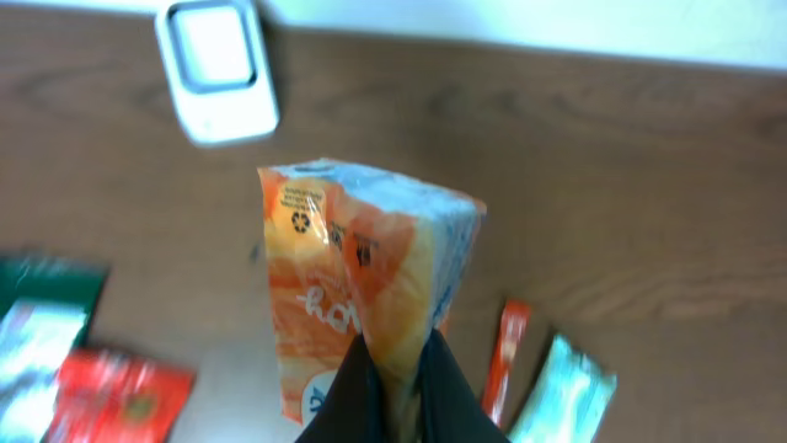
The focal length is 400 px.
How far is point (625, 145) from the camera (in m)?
0.527
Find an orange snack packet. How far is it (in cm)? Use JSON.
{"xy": [370, 229], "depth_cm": 7.9}
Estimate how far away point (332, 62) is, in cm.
48.1
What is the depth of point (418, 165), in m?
0.472
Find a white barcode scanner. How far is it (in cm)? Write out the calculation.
Location: (212, 44)
Edges: (168, 79), (267, 58)
Apparent span = sqrt((267 - 168)**2 + (79 - 58)**2) = 101 px
Real span ~ 9.6 cm
Depth = focal length * real span / apparent span = 400 * 9.6 / 101 = 38.0 cm
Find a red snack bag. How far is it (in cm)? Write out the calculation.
Location: (124, 394)
Edges: (59, 394), (177, 415)
Apparent span = sqrt((177 - 59)**2 + (415 - 394)**2) = 120 px
Real span ~ 10.3 cm
Depth = focal length * real span / apparent span = 400 * 10.3 / 120 = 34.3 cm
